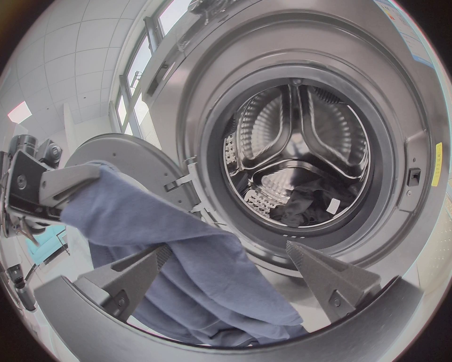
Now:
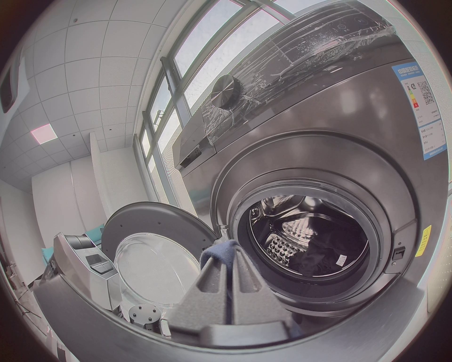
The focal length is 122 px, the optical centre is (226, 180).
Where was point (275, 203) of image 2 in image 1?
[254, 154]
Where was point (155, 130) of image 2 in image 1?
[132, 94]
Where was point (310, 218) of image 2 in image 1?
[293, 169]
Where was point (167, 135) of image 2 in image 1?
hidden
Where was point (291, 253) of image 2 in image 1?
[272, 205]
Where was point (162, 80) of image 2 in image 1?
[143, 40]
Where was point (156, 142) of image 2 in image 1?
[132, 107]
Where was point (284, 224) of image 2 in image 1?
[264, 178]
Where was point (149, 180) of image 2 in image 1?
hidden
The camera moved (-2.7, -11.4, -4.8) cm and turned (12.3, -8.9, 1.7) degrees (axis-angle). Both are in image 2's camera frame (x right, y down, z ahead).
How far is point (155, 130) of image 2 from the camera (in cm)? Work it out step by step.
In image 1: (132, 94)
Lens distortion: too large to triangulate
Depth by eye ≈ 231.0 cm
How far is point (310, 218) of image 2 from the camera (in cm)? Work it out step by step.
In image 1: (293, 169)
Lens distortion: too large to triangulate
Depth by eye ≈ 41.7 cm
